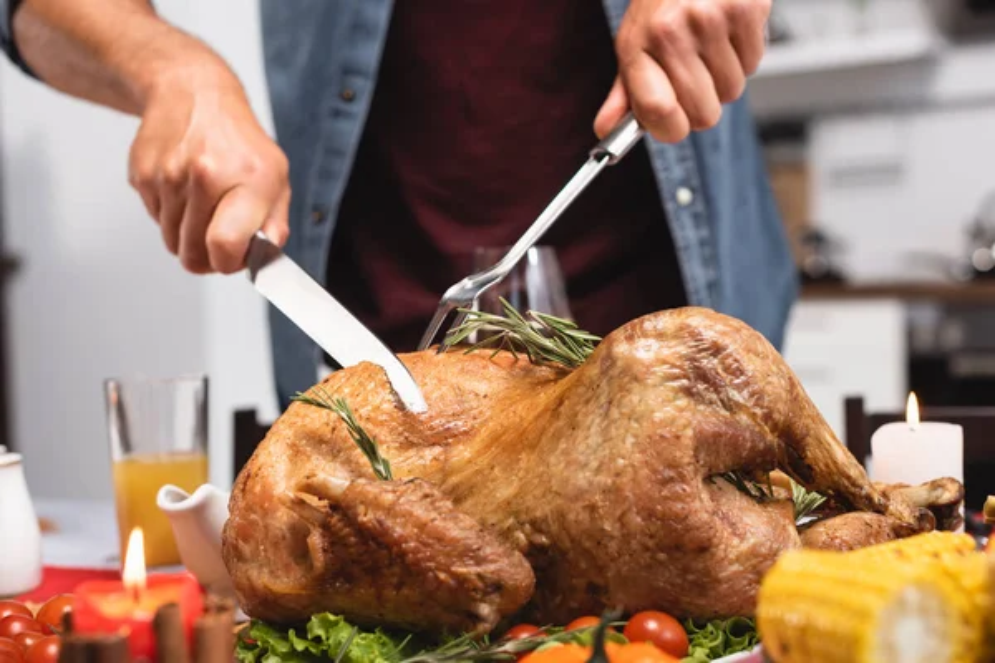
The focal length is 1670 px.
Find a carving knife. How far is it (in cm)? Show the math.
Pixel: (325, 317)
Endpoints: (249, 251), (427, 406)
Apparent size = √((427 − 249)² + (406 − 251)²) = 236 px
True size ≈ 13.8 cm
Distance from the camera = focal length × true size / apparent size = 1670 × 13.8 / 236 = 97.7 cm
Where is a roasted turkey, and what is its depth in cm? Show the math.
Pixel: (553, 488)
Endpoints: (229, 522), (956, 483)
Apparent size = √((956 − 229)² + (522 − 483)²) = 728 px
True size ≈ 38.1 cm
Distance from the camera = focal length × true size / apparent size = 1670 × 38.1 / 728 = 87.4 cm
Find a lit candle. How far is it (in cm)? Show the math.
Pixel: (916, 450)
Endpoints: (871, 453), (962, 446)
Apparent size = √((962 − 871)² + (453 − 446)²) = 91 px
True size ≈ 5.6 cm
Distance from the camera = focal length × true size / apparent size = 1670 × 5.6 / 91 = 102.8 cm
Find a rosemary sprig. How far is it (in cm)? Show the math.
Pixel: (526, 335)
Endpoints: (450, 330), (596, 345)
Apparent size = √((596 − 450)² + (345 − 330)²) = 147 px
True size ≈ 8.7 cm
Distance from the camera = focal length × true size / apparent size = 1670 × 8.7 / 147 = 98.8 cm
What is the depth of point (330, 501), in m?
0.870
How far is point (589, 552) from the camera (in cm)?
86.4
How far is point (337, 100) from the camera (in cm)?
138.5
